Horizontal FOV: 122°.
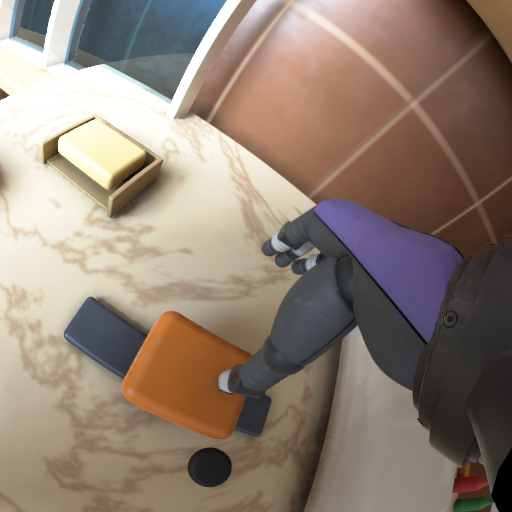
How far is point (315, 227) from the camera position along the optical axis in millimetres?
113

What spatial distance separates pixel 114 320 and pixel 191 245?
5.21 inches

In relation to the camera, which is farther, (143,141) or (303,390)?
(143,141)

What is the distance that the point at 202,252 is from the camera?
0.953 ft

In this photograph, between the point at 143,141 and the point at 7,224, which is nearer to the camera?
the point at 7,224

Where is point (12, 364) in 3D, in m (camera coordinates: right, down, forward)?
(-0.213, 0.095, 0.116)

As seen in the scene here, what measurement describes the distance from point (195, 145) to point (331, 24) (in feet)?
1.142

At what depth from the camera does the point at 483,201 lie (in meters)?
0.386

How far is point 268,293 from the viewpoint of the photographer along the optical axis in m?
0.317

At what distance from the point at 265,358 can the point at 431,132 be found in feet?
1.719

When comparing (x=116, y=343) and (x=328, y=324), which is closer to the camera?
(x=328, y=324)

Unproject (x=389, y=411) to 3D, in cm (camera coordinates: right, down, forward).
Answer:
(15.8, 18.3, 21.1)

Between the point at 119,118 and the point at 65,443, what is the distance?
0.448 meters

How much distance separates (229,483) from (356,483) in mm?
133

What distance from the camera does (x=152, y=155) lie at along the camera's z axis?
273 millimetres

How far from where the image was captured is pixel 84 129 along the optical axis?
0.217 meters

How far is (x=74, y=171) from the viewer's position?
0.228m

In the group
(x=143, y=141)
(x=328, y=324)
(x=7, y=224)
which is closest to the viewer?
(x=328, y=324)

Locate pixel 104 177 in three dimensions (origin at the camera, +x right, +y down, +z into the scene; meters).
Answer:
(-0.165, -0.085, 0.216)

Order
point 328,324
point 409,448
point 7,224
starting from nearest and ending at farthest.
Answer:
point 328,324, point 7,224, point 409,448

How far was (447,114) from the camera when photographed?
0.309 metres

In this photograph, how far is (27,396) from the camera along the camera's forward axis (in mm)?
112

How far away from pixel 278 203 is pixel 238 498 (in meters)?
0.446
